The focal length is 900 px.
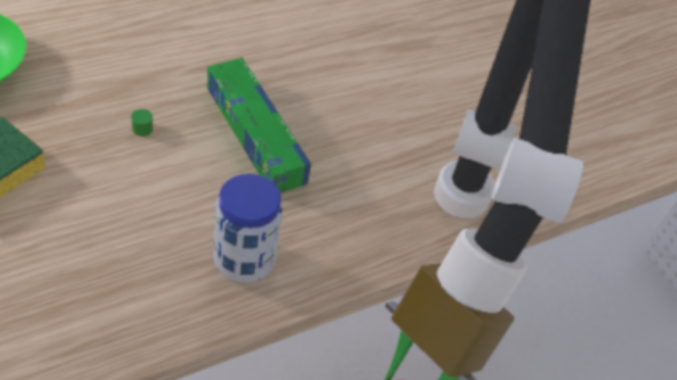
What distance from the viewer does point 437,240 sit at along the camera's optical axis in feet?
3.58

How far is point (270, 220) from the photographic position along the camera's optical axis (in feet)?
3.08

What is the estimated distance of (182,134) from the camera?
1142 millimetres

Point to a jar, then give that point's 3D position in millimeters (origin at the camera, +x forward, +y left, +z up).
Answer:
(247, 228), at (936, 93, -40)

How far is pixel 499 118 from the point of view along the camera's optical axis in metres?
1.01

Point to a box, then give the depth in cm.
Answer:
(258, 124), 111.4 cm

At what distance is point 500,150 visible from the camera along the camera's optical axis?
1.03 metres

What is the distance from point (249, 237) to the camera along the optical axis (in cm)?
94.5

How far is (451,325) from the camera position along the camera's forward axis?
76.5 cm
